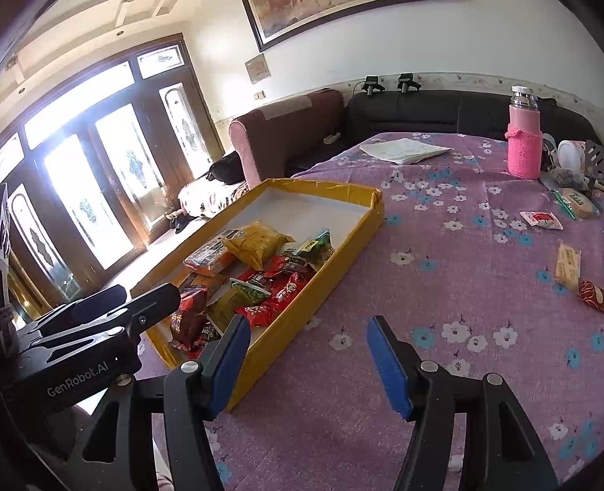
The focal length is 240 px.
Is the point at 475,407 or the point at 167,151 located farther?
the point at 167,151

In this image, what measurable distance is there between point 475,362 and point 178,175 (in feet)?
11.13

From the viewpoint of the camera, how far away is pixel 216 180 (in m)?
2.13

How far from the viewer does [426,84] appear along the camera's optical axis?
122.3 cm

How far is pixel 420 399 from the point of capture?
0.187 ft

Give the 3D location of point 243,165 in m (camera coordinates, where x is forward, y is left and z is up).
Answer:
(1.471, 0.377, 0.518)

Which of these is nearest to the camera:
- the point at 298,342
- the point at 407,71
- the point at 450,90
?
the point at 298,342

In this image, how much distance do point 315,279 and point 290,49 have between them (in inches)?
92.69

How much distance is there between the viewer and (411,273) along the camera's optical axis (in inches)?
9.23

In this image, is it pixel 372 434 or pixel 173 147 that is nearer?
pixel 372 434

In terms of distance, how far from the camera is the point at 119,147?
2.09 m

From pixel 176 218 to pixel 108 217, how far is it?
92.2 cm

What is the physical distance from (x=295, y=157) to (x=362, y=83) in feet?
2.67

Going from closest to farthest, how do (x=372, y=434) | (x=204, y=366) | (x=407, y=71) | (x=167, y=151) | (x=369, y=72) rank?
(x=204, y=366) → (x=372, y=434) → (x=407, y=71) → (x=369, y=72) → (x=167, y=151)

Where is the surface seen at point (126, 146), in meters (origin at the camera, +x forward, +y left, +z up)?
(2.162, 2.117, 1.223)

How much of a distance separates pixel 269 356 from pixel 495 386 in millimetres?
171

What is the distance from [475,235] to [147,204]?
3260mm

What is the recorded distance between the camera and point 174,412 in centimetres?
4.9

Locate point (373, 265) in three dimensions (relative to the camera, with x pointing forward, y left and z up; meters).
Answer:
(0.261, -0.080, -0.022)

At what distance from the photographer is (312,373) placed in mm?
178

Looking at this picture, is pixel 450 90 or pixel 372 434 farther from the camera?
pixel 450 90

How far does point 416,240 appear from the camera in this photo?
27.3cm

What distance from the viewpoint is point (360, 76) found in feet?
4.94
